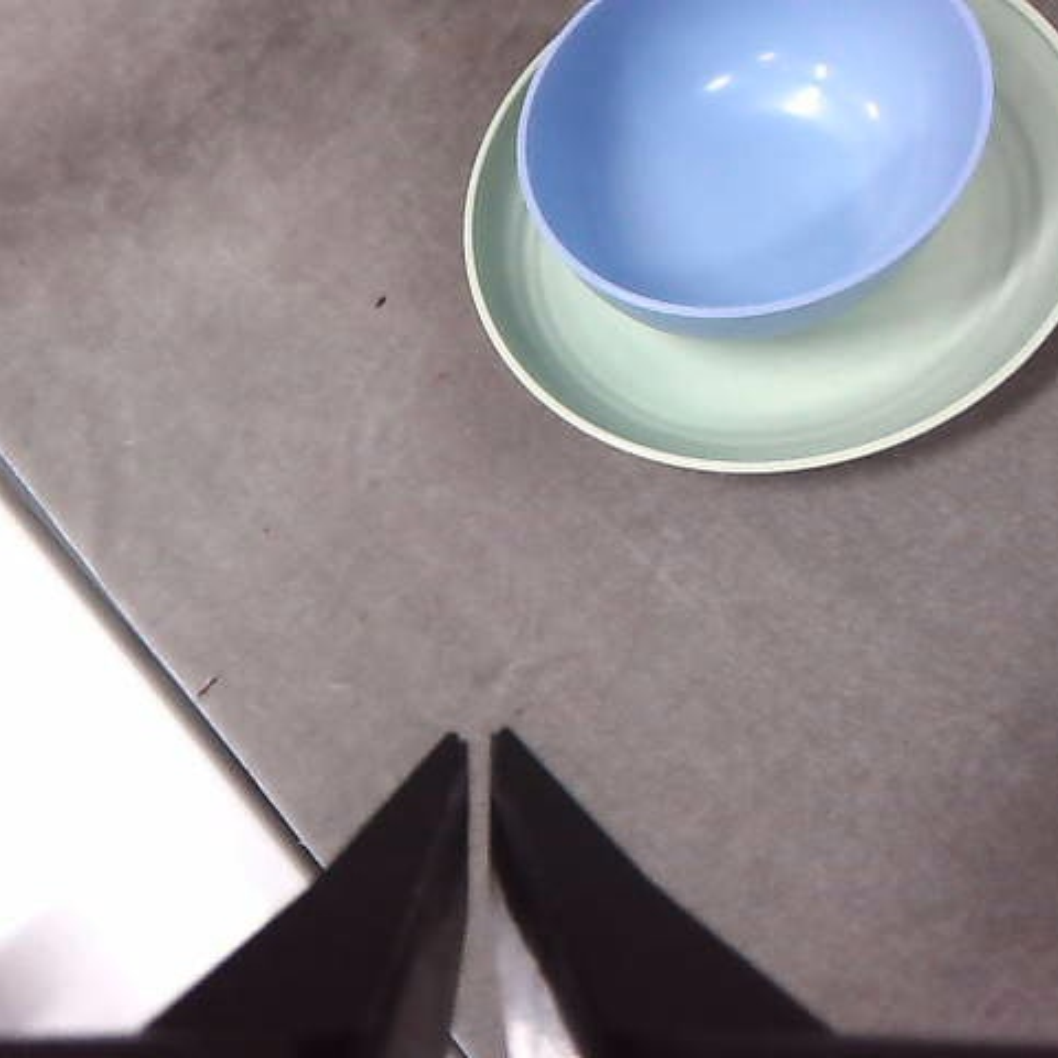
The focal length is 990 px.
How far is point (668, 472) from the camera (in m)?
0.331
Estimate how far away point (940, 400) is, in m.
0.297
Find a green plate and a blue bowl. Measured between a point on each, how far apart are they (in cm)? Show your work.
Green plate: pixel (840, 391), depth ≈ 31.9 cm
Blue bowl: pixel (737, 164), depth ≈ 35.1 cm
Gap in the image plane ≈ 8.8 cm
Depth gap = 35.1 - 31.9 = 3.2 cm
Distance = √(gap in the image plane² + depth gap²) = √(8.8² + 3.2²) = 9.4 cm
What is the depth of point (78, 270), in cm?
42.7
